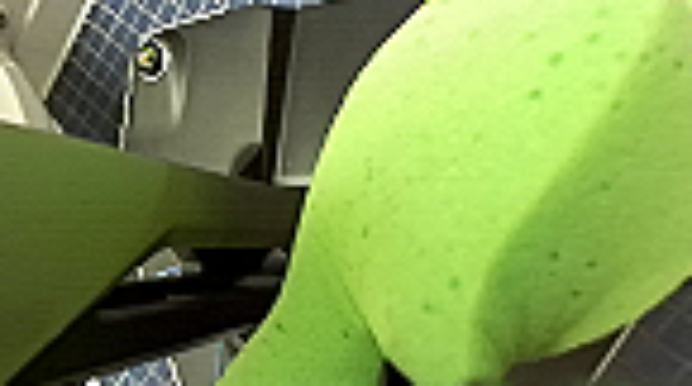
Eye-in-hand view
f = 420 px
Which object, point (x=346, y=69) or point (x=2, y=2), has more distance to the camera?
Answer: Checking point (x=346, y=69) against point (x=2, y=2), the farther from the camera turns out to be point (x=2, y=2).
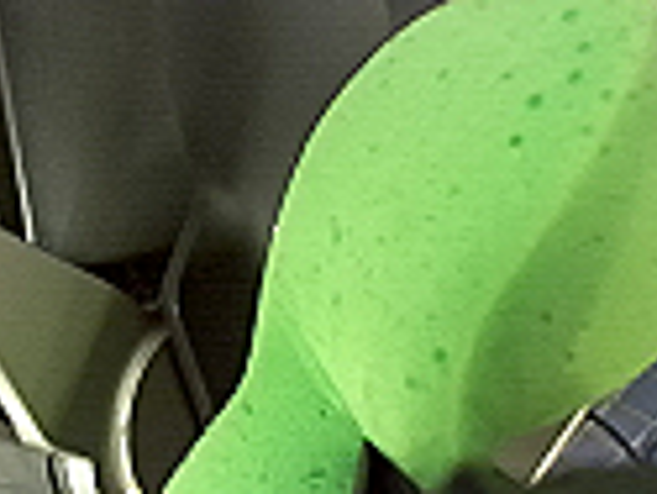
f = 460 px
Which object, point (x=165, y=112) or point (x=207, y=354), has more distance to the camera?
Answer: Checking point (x=165, y=112) against point (x=207, y=354), the farther from the camera turns out to be point (x=165, y=112).
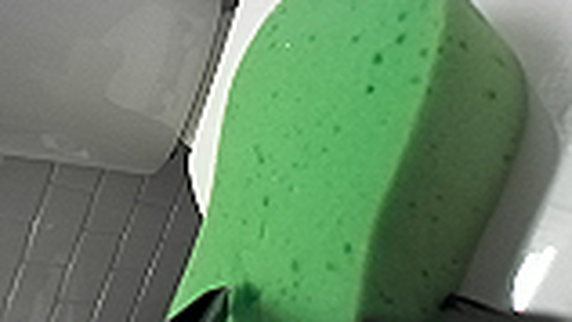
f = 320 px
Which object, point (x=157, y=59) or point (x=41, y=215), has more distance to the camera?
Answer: Checking point (x=157, y=59) against point (x=41, y=215), the farther from the camera turns out to be point (x=41, y=215).
